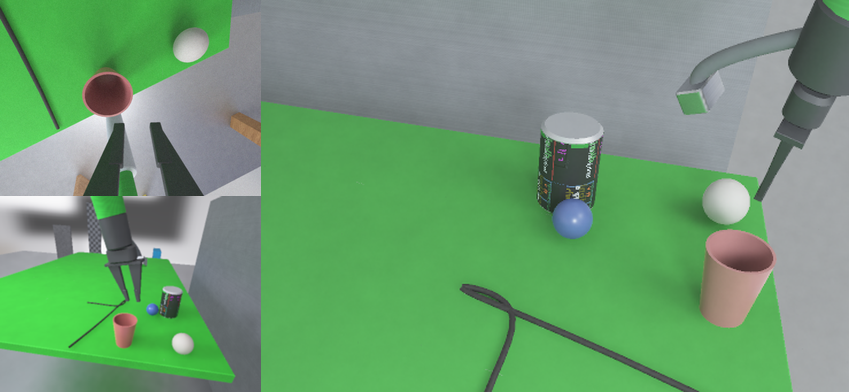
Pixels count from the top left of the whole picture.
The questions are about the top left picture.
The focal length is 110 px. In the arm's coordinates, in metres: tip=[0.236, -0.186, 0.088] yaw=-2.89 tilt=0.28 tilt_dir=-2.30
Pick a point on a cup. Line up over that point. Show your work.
Cup: pixel (107, 93)
Spot straight below the gripper: (116, 78)
Gap right in the picture ≈ -0.022 m
Gap up in the picture ≈ -0.022 m
Picture right, in the arm's axes = (cos(yaw), sin(yaw)) = (cos(-2.89), sin(-2.89)) = (-0.969, -0.249)
Picture up, in the arm's axes = (-sin(yaw), cos(yaw)) = (0.249, -0.969)
Move = gap right × picture right + gap up × picture up = -0.022 × (-0.969, -0.249) + (-0.022) × (0.249, -0.969) = (0.016, 0.027) m
New position = tip + move = (0.236, -0.186) + (0.016, 0.027) = (0.252, -0.159) m
Distance to move = √(0.016² + 0.027²) = 0.031 m
Already lined up (within 0.02 m)? 0.031 ≥ 0.02, so no
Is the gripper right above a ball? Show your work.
Ball: pixel (191, 45)
Spot straight below the gripper: (116, 78)
Gap right in the picture ≈ 0.117 m
Gap up in the picture ≈ 0.059 m
Picture right, in the arm's axes = (cos(yaw), sin(yaw)) = (cos(-2.89), sin(-2.89)) = (-0.969, -0.249)
Picture up, in the arm's axes = (-sin(yaw), cos(yaw)) = (0.249, -0.969)
Move = gap right × picture right + gap up × picture up = 0.117 × (-0.969, -0.249) + 0.059 × (0.249, -0.969) = (-0.099, -0.086) m
New position = tip + move = (0.236, -0.186) + (-0.099, -0.086) = (0.137, -0.272) m
Distance to move = √((-0.099)² + (-0.086)²) = 0.131 m
Lined up (within 0.02 m)? 0.131 ≥ 0.02, so no
